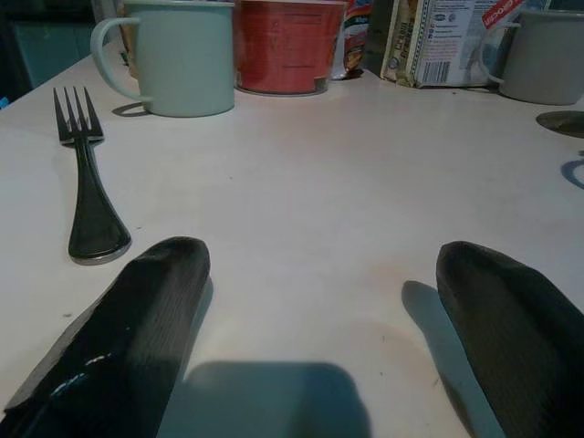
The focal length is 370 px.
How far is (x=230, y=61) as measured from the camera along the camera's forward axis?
31.0 cm

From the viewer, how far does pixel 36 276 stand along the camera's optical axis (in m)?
0.13

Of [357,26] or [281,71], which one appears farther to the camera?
[357,26]

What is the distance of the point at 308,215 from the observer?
0.17 meters

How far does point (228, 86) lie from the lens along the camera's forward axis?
318 millimetres

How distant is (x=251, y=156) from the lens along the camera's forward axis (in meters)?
0.23

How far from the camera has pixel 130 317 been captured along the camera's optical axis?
6.5 centimetres

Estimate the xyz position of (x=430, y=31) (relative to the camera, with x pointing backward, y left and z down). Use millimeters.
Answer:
(-398, -144, -203)

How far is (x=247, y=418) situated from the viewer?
91 millimetres

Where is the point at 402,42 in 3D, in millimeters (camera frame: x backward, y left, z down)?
(-433, -125, -208)

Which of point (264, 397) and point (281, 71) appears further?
point (281, 71)

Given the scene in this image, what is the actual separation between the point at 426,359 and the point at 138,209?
0.14 meters

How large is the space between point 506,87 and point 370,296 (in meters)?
0.39

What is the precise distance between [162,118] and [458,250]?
0.27m

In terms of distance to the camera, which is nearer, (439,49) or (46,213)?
(46,213)

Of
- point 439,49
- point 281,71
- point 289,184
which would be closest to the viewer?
point 289,184

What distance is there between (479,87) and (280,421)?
0.47 m

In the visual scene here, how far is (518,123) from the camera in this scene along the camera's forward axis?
323 mm

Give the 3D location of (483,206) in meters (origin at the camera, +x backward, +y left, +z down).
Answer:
(-0.186, -0.094, -0.007)

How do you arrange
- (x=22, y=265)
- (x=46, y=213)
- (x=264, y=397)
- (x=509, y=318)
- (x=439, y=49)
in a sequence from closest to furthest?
(x=509, y=318) → (x=264, y=397) → (x=22, y=265) → (x=46, y=213) → (x=439, y=49)

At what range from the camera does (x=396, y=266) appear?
0.14 meters

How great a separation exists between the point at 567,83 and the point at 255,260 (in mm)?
401

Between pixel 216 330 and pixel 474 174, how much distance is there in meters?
0.18
